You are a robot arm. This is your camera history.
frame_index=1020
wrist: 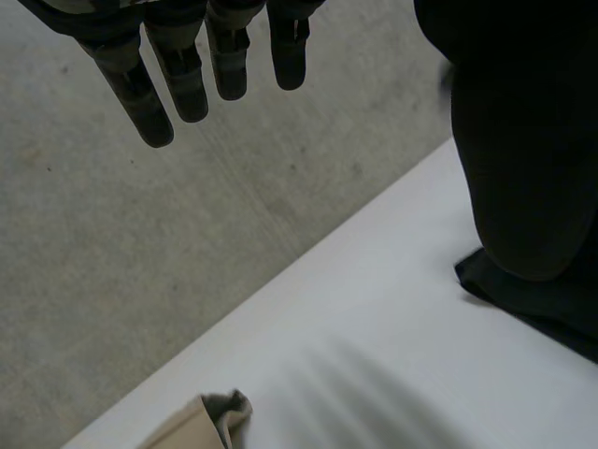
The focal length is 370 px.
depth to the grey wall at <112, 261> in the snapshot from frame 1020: 61.5 centimeters.
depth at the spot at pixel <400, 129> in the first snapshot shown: 79.2 centimeters.
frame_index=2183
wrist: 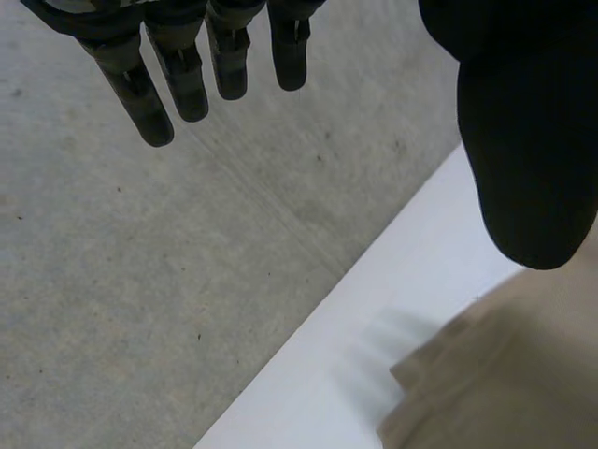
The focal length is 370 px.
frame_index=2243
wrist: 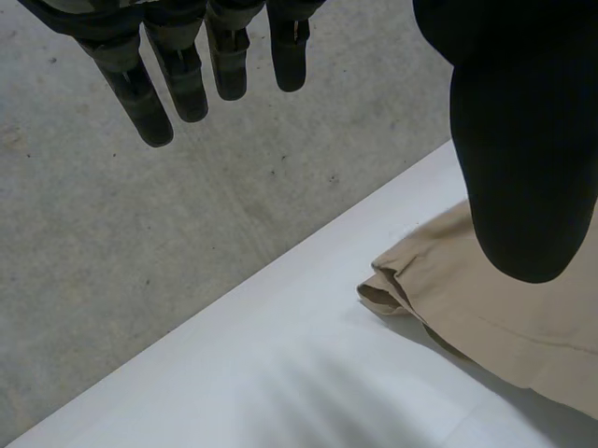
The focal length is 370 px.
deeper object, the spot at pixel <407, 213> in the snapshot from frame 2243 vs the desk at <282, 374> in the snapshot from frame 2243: The spot at pixel <407, 213> in the snapshot from frame 2243.
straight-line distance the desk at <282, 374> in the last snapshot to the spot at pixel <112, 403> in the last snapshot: 31.2 centimeters.
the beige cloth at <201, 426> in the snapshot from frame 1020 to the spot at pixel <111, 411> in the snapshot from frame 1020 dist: 46.0 centimeters.
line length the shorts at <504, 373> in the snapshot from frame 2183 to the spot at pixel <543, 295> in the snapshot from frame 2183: 5.8 centimeters.
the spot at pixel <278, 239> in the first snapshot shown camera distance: 71.2 centimeters.
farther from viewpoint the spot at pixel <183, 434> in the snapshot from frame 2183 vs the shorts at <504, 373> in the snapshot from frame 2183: The spot at pixel <183, 434> in the snapshot from frame 2183.
